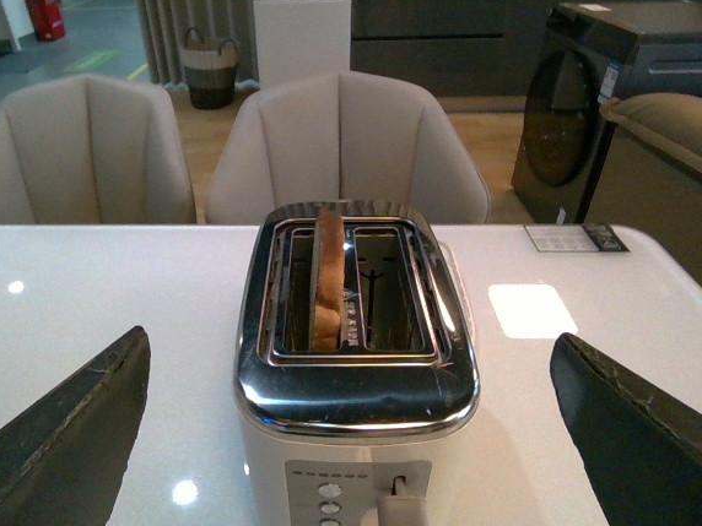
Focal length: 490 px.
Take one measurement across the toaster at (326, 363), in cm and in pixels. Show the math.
True size: about 14.5 cm
Endpoints: (235, 363), (475, 363)
Apparent size = 475 - 235 = 240 px
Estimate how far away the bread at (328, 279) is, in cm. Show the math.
True size: about 2.1 cm
Endpoints: (312, 279), (343, 280)
Apparent size = sqrt((343 - 312)^2 + (280 - 279)^2) = 31 px
Distance from the camera = focal length * true size / apparent size = 490 * 2.1 / 31 = 33.2 cm
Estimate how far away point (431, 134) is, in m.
0.877
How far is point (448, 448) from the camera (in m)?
0.268
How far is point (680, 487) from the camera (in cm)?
7.0
